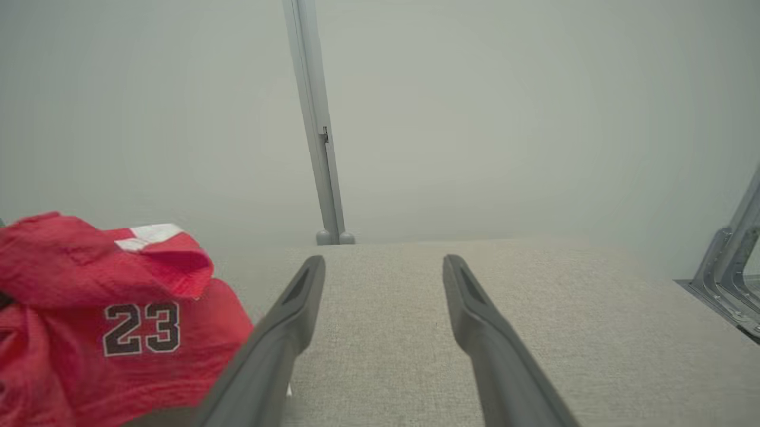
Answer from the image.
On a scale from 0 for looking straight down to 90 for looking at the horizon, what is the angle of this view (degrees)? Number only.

69

